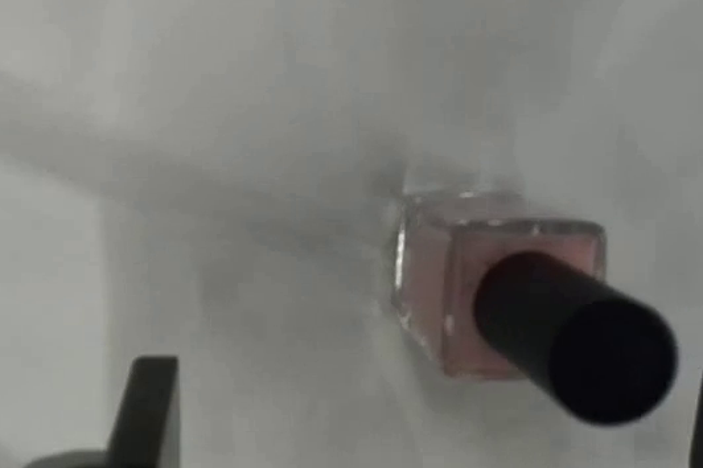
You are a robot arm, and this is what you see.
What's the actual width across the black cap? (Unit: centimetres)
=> roughly 1.7 centimetres
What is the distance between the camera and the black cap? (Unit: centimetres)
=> roughly 12.7 centimetres
